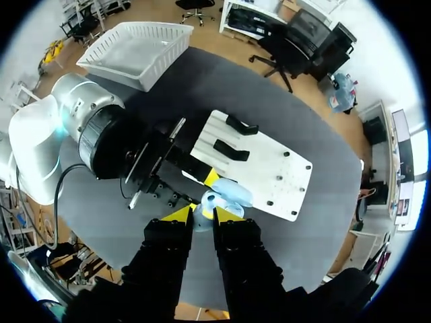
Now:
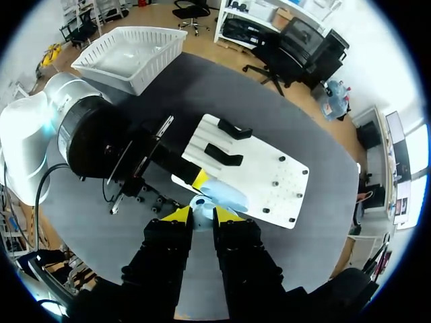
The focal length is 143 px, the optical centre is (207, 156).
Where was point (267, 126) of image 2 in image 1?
[273, 121]
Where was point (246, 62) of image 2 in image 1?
[252, 52]
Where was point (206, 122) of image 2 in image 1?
[215, 118]
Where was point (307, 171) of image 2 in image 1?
[310, 167]
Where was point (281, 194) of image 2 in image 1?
[285, 187]
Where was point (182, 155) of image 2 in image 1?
[192, 151]
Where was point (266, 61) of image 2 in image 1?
[272, 52]
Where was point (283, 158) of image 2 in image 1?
[288, 153]
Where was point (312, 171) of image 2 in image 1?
[315, 167]
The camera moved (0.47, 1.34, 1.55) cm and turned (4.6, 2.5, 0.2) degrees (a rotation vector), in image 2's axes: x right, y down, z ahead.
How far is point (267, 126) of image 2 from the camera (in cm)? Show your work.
In image 1: (273, 121)
Lens distortion: too large to triangulate
Depth ~ 32.1 cm
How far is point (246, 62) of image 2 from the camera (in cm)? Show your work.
In image 1: (252, 52)
Lens distortion: too large to triangulate
Depth ~ 143.5 cm
